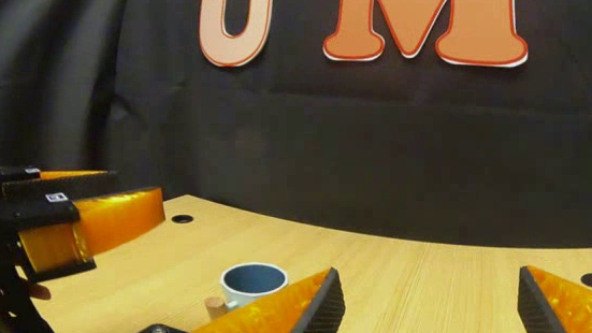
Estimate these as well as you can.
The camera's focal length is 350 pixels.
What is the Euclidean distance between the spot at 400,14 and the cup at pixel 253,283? Approximately 524 millimeters
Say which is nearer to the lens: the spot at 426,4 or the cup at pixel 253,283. The cup at pixel 253,283
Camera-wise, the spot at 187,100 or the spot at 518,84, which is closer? The spot at 518,84
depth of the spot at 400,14 Approximately 525 millimeters
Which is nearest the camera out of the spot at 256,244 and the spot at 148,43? The spot at 256,244
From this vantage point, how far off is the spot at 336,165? Approximately 706 millimeters
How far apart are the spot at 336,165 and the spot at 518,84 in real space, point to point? Approximately 397 millimeters
